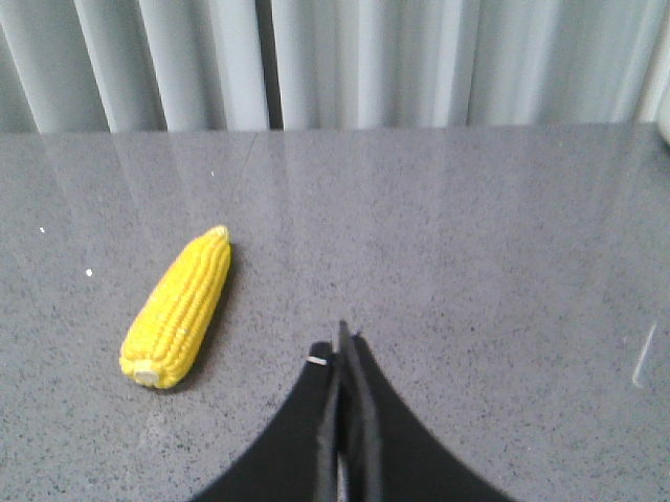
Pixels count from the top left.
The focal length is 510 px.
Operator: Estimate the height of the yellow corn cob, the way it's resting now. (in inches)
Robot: 1.8
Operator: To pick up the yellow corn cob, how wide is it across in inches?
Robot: 1.9
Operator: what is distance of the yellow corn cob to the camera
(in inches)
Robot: 14.0
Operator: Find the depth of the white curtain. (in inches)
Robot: 28.9
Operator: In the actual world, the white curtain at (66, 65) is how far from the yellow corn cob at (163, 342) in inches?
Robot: 22.0
